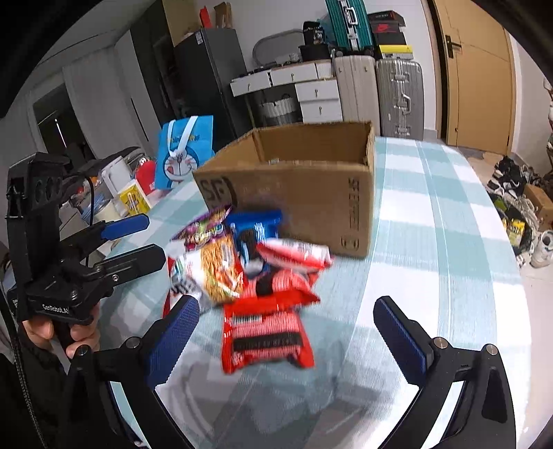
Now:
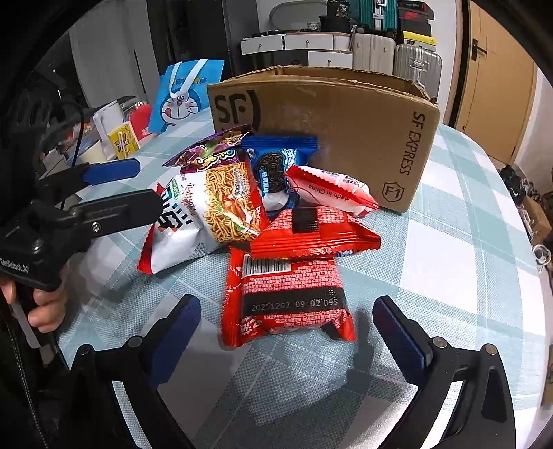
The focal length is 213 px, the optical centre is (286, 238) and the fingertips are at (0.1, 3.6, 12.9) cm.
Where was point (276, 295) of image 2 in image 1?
[252, 339]
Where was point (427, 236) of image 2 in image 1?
[388, 274]
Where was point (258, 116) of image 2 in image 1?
[235, 196]
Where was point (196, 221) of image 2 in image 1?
[197, 289]
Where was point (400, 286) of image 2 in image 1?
[357, 323]
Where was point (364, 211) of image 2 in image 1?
[316, 270]
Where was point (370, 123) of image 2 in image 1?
[317, 194]
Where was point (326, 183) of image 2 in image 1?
[285, 253]
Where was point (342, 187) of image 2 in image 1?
[296, 255]
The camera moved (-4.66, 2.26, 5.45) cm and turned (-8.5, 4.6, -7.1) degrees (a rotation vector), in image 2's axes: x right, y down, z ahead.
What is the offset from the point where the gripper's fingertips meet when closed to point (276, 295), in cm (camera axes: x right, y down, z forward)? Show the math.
Match in image 1: (252, 339)
Lens distortion: too large to triangulate
Depth by eye ≈ 12.0 cm
Right of the camera = (x − centre x) × depth / focal length = (276 − 286) × 12.0 / 213 = -0.6 cm
Down from the camera = (y − centre y) × depth / focal length = (295 − 238) × 12.0 / 213 = 3.2 cm
Offset = (right, down, depth) − fingertips = (-0.6, 3.2, 12.0) − (0.1, 3.6, 12.9) = (-0.7, -0.4, -0.9) cm
Between the fingers? yes
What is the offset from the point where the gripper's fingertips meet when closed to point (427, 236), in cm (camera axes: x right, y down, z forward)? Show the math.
Match in image 1: (388, 274)
Lens distortion: too large to triangulate
Depth by eye ≈ 17.9 cm
Right of the camera ≈ 14.0 cm
Down from the camera ≈ -0.2 cm
Offset = (right, down, depth) − fingertips = (14.0, -0.2, 17.9) − (0.1, 3.6, 12.9) = (13.9, -3.8, 5.0) cm
Between the fingers? no
